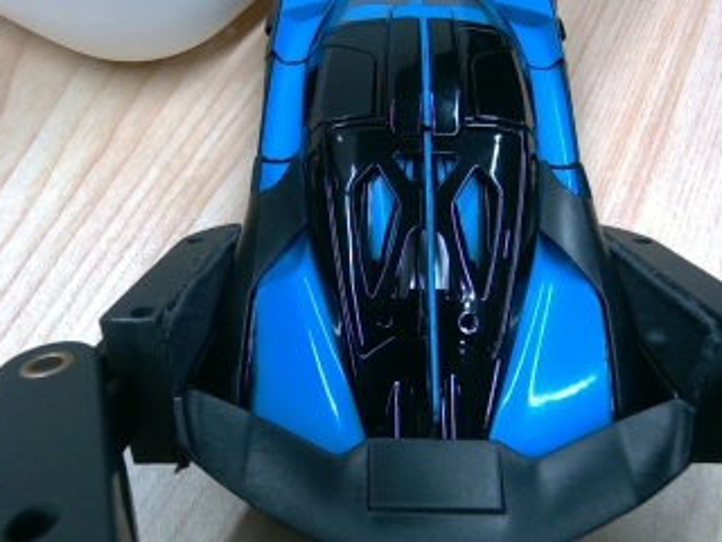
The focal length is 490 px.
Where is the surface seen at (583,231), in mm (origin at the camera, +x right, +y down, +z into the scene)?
(38, -7, 81)

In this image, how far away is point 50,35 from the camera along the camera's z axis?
0.131 metres

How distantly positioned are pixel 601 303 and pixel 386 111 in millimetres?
47

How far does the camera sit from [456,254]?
7.6cm

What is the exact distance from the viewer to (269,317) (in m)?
0.079

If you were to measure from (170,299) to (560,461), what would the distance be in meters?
0.058

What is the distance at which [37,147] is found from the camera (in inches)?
4.94

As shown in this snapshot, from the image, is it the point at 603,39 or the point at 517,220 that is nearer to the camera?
the point at 517,220

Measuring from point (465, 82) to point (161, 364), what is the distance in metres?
0.067

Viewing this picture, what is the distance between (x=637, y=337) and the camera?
0.261 feet

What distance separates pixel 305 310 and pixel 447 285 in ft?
0.074

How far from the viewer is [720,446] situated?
7.1 cm

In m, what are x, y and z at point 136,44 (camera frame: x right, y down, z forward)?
(-0.058, -0.059, 0.128)

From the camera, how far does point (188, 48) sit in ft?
0.441

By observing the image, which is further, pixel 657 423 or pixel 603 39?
pixel 603 39

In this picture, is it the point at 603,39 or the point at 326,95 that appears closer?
the point at 326,95

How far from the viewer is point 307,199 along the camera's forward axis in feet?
0.273

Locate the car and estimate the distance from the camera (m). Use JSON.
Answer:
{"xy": [423, 111], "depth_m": 0.082}
